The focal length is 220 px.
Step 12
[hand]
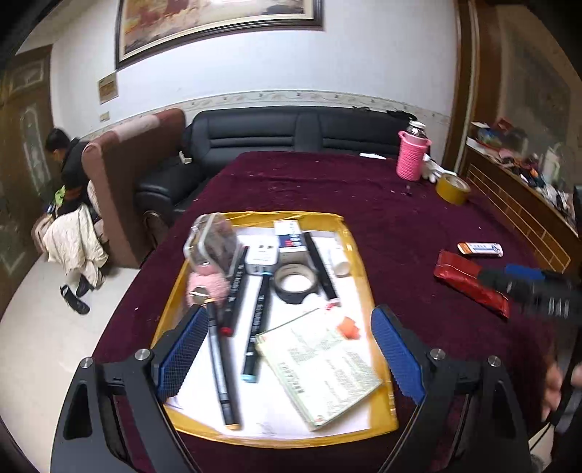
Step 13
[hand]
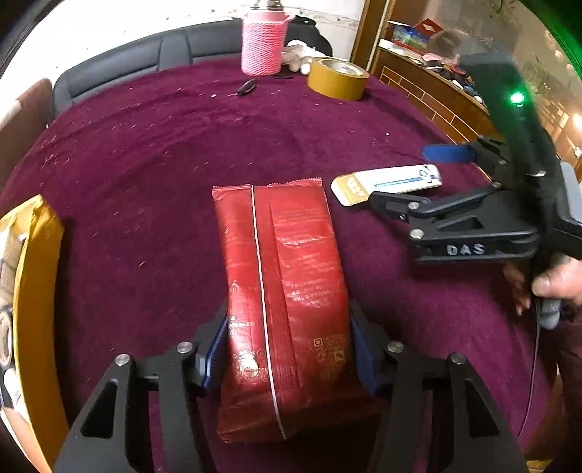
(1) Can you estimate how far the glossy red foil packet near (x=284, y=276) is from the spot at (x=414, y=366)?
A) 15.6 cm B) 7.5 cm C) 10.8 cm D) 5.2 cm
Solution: B)
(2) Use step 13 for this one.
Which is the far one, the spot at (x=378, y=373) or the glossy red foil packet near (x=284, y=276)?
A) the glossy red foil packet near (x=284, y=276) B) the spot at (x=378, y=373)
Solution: A)
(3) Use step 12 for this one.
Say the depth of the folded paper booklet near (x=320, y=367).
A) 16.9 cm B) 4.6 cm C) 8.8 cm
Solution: A)
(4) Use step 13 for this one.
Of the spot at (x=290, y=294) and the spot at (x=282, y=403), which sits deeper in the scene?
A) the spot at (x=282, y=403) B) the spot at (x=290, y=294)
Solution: B)
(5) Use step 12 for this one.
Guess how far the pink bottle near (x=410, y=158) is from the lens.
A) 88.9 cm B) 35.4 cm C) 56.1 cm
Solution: C)
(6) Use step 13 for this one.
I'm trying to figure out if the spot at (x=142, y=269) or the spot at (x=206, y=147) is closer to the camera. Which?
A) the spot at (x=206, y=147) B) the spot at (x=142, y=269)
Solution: B)
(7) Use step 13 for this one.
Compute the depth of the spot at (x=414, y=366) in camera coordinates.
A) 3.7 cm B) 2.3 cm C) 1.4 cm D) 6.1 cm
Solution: D)
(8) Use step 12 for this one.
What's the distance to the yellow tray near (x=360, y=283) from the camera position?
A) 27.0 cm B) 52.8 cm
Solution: A)
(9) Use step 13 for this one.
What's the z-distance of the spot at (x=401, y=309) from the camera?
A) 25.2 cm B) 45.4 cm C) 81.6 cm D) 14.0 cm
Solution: D)
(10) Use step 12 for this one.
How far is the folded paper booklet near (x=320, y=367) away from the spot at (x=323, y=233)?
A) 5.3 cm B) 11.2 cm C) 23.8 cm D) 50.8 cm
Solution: C)
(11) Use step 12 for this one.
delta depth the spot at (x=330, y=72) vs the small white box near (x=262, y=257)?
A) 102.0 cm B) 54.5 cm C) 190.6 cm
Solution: A)
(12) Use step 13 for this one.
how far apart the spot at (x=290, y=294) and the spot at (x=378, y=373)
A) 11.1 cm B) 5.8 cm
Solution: B)
